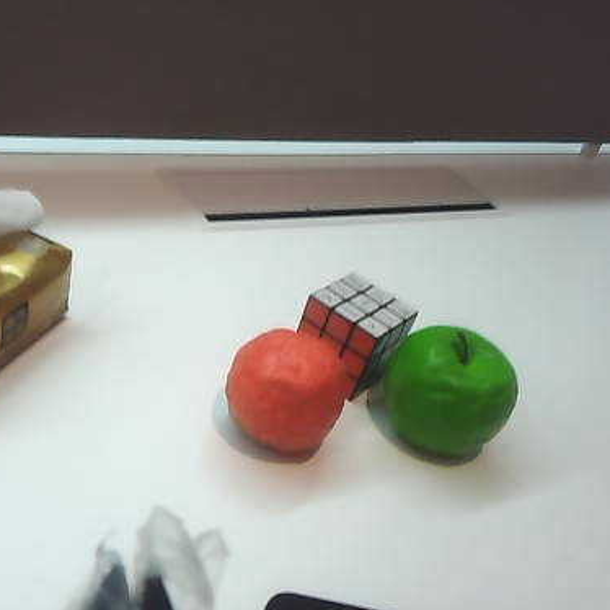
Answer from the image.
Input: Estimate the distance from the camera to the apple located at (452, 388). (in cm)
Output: 44.7 centimetres
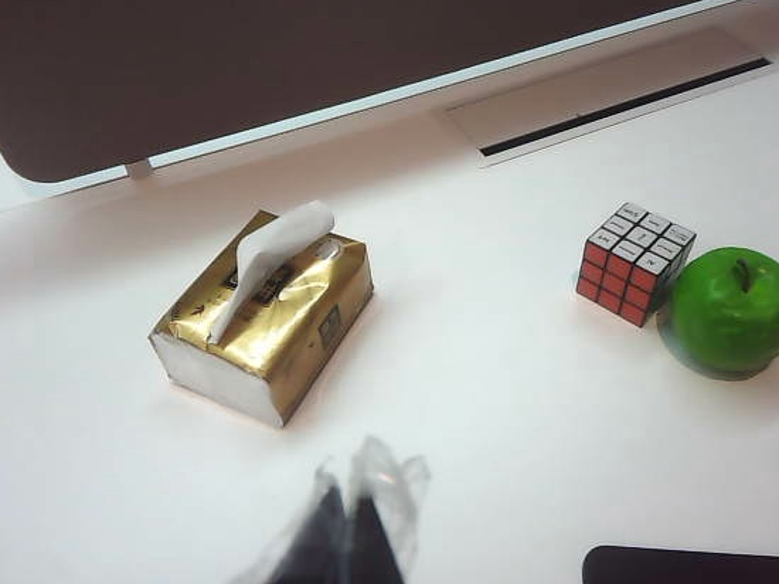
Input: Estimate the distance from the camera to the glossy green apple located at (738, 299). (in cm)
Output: 41.2 centimetres
